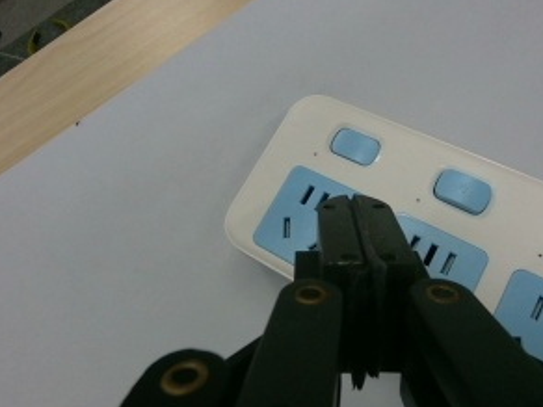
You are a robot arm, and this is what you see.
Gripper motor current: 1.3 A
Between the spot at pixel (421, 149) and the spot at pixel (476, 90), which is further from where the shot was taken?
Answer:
The spot at pixel (476, 90).
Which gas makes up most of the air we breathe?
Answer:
Nitrogen
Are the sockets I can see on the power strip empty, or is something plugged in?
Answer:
They look empty
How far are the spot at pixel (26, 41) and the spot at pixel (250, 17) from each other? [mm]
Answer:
1463 mm.
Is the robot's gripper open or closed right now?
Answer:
The gripper looks closed, with its fingertips together.
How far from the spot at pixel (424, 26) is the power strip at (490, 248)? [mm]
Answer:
125 mm.
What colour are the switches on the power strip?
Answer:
Light blue
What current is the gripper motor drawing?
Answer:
1.3 A
